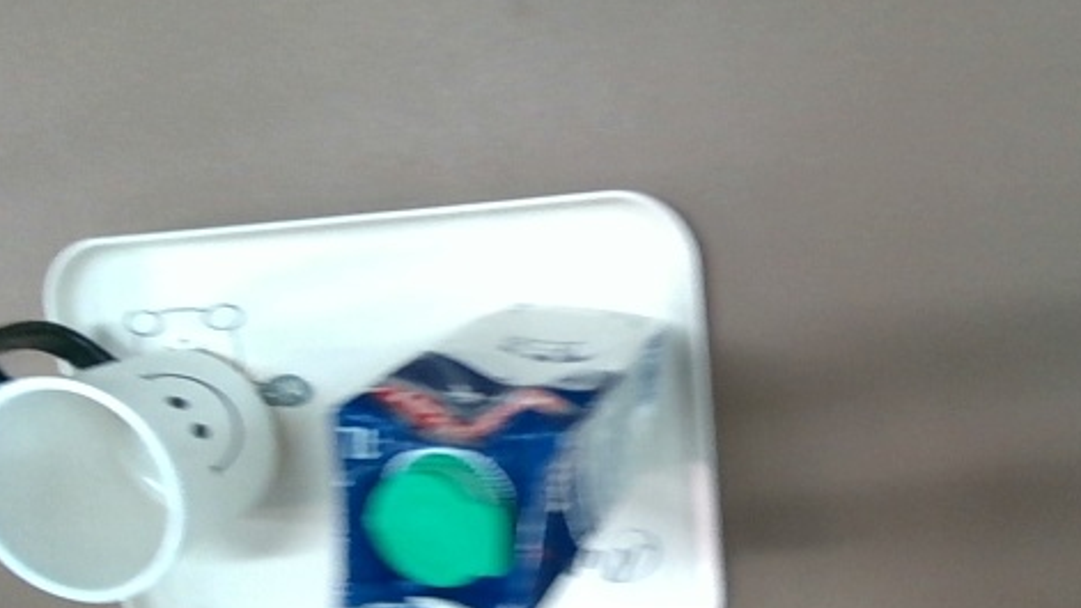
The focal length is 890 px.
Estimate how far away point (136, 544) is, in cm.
39.2
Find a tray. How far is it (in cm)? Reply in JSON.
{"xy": [320, 304], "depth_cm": 41.2}
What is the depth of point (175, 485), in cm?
35.1
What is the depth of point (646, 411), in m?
0.397
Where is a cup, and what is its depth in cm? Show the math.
Location: (99, 469)
Edge pixels: (83, 602), (129, 358)
Apparent size = sqrt((129 - 83)**2 + (602 - 358)**2) = 248 px
Real size ~ 10.3 cm
Distance = focal length * real size / apparent size = 890 * 10.3 / 248 = 37.0 cm
